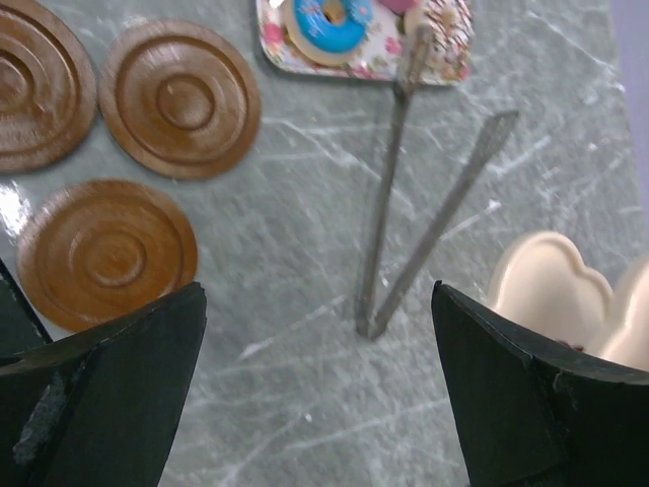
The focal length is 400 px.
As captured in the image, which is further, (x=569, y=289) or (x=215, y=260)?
(x=569, y=289)

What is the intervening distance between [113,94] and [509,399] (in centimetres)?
28.8

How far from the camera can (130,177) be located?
0.281m

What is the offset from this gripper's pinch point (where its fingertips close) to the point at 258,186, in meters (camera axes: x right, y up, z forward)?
(-0.055, 0.063, 0.173)

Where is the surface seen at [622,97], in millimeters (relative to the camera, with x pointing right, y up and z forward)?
(397, 196, 540)

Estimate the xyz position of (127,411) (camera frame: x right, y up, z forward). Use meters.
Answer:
(-0.048, -0.040, 0.092)

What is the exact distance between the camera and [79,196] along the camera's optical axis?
0.859 ft

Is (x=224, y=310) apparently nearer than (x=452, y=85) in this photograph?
Yes

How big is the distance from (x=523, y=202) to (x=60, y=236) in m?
0.456

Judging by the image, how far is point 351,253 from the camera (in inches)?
14.42

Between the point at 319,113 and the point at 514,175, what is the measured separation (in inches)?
9.85

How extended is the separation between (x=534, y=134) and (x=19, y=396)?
51.9cm

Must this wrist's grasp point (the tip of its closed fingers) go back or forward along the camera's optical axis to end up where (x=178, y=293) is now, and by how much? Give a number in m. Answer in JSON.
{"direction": "back", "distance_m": 0.022}

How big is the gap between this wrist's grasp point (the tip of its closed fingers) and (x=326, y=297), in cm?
21.1

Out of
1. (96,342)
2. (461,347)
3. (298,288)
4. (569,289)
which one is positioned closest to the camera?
(96,342)

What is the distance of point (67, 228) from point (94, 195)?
0.091ft

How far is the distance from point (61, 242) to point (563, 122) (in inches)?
21.16

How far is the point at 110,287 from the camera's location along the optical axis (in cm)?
27.5

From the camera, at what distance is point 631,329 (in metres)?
0.339

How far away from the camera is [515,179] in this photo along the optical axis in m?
0.457

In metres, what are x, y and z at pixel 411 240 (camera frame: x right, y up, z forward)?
(0.078, 0.000, 0.396)

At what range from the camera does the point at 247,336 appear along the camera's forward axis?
32.8 cm

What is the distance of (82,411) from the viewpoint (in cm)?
7.6

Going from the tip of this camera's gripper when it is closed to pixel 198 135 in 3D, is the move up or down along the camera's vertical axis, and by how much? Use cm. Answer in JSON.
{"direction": "up", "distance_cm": 9.6}

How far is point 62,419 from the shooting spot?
0.071 metres

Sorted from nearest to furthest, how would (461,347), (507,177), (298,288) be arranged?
(461,347) < (298,288) < (507,177)

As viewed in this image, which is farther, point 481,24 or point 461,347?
point 481,24
